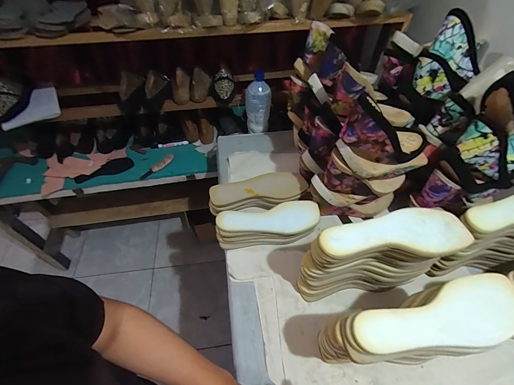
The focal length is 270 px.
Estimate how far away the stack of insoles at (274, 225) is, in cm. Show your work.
Edge pixels: (215, 231), (320, 216)
Real size ≈ 25.7 cm
Apparent size = √((320 − 215)² + (231 − 216)²) = 106 px
Distance = focal length × real size ÷ apparent size = 270 × 25.7 ÷ 106 = 65.5 cm
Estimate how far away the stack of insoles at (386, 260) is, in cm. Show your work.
Edge pixels: (297, 281), (473, 235)
Real size ≈ 34.3 cm
Apparent size = √((473 − 297)² + (281 − 235)²) = 182 px
Distance = focal length × real size ÷ apparent size = 270 × 34.3 ÷ 182 = 50.9 cm
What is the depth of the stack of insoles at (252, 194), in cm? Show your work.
Edge pixels: (208, 205), (306, 182)
Real size ≈ 26.2 cm
Apparent size = √((306 − 208)² + (205 − 182)²) = 101 px
Distance = focal length × real size ÷ apparent size = 270 × 26.2 ÷ 101 = 70.0 cm
